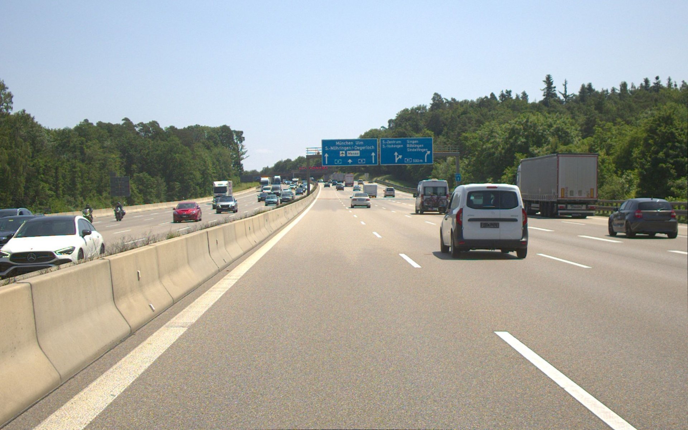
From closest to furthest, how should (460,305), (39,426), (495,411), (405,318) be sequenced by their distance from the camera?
(39,426)
(495,411)
(405,318)
(460,305)

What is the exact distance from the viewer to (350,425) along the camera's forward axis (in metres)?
8.22

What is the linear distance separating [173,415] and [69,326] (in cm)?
238

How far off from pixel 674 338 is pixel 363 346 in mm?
3547

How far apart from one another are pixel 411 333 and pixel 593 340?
1.97m

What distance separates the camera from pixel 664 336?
1345 centimetres

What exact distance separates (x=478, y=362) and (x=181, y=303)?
642 centimetres

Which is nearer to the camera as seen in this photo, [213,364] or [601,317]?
[213,364]

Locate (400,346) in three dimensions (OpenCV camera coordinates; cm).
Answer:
(60, 138, 1257)

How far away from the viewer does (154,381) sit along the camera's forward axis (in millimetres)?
10082

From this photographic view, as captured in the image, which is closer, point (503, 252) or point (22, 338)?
point (22, 338)

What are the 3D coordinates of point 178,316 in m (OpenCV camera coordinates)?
(-1.99, 1.29, 15.02)

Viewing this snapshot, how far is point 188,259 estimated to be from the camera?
1903 centimetres

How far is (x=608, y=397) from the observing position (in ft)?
31.0

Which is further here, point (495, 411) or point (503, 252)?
point (503, 252)

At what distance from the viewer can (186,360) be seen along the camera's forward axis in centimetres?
1117

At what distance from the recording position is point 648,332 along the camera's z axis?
13860 mm

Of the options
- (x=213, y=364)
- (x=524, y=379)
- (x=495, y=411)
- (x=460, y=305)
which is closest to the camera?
(x=495, y=411)

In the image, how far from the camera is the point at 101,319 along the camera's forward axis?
38.7ft

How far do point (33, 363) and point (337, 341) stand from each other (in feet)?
14.3

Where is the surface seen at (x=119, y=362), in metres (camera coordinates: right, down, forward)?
(-2.00, 1.35, 11.04)

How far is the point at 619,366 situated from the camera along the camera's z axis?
11.1 meters

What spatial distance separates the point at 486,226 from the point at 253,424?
20.0 m
